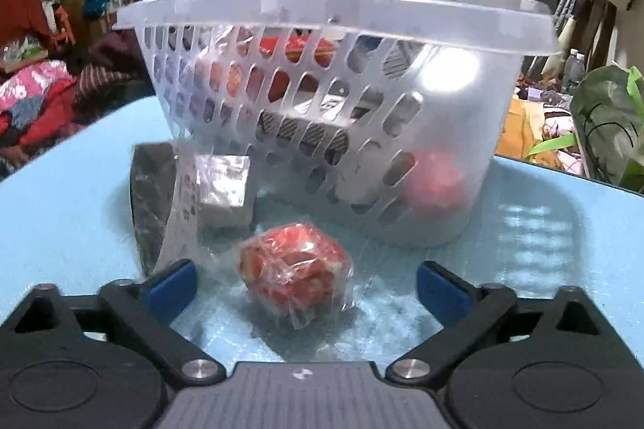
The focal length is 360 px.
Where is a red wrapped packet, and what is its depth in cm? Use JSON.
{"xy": [296, 273], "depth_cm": 13.5}
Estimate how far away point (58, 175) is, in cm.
27.7
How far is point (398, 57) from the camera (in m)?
0.13
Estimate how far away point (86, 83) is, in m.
0.89
